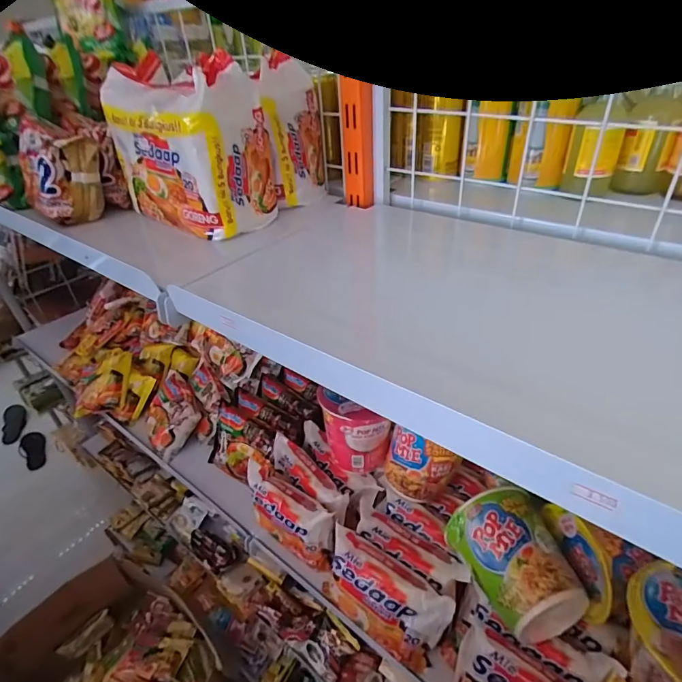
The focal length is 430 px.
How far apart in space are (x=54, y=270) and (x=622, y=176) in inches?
51.17

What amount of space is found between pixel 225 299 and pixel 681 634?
0.514 meters

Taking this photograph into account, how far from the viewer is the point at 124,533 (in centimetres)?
148.3

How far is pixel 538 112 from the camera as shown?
480 mm

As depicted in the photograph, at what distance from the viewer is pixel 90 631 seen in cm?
118.9

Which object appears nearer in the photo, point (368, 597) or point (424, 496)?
point (368, 597)

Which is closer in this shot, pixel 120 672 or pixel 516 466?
pixel 516 466

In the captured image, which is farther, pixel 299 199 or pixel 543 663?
pixel 299 199

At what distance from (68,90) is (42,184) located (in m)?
0.208

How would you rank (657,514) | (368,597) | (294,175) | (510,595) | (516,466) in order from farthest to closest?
1. (294,175)
2. (368,597)
3. (510,595)
4. (516,466)
5. (657,514)

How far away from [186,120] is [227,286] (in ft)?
0.591

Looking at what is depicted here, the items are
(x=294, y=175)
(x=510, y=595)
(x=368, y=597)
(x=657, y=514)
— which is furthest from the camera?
(x=294, y=175)

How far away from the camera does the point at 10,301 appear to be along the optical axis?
3.690 ft

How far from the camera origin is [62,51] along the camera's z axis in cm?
58.9

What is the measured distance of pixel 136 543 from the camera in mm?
1472

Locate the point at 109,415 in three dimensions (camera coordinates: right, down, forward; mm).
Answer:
(-428, 138, 788)

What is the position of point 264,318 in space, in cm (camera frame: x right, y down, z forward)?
(-10.2, -3.1, 57.0)

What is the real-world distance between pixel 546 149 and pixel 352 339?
1.127 ft

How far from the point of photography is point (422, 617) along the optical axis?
0.443 m

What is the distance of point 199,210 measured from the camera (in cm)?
44.4

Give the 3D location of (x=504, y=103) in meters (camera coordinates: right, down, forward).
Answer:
(0.194, -0.281, 0.504)

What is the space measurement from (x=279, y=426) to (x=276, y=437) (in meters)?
0.033

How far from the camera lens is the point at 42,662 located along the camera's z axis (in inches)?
44.34
